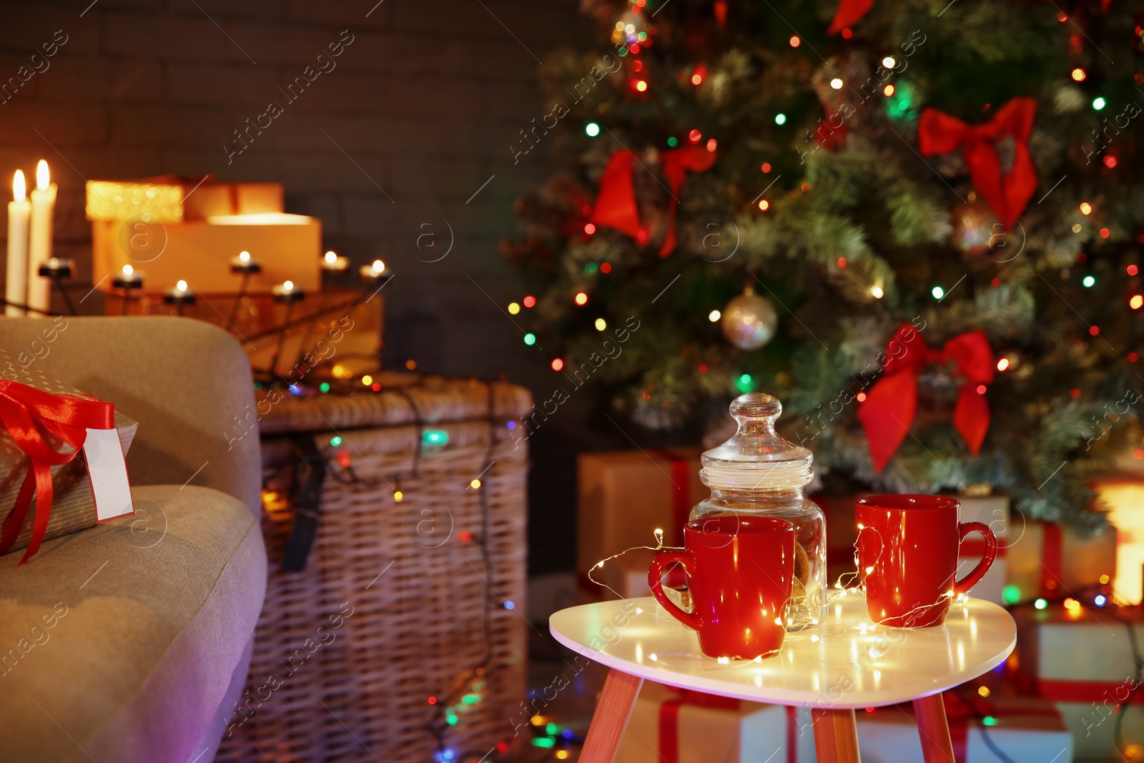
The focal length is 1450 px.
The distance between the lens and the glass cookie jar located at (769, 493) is 44.6 in.
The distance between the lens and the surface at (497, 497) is 68.5 in.
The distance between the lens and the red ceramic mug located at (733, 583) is 40.8 in.
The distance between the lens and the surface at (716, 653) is 41.4 in.
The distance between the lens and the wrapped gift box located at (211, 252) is 66.8 in.
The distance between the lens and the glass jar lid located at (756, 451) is 44.5 in.
